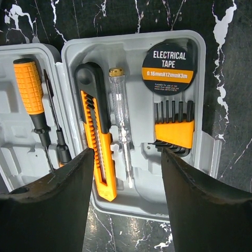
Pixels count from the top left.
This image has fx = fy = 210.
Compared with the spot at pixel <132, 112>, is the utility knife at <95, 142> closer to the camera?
No
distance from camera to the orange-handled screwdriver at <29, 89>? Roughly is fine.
0.21 m
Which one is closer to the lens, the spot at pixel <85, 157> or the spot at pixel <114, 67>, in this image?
The spot at pixel <85, 157>
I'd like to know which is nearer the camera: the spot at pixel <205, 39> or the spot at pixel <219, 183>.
The spot at pixel <219, 183>
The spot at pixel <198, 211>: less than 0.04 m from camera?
No
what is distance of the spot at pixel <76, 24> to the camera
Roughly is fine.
0.19 m
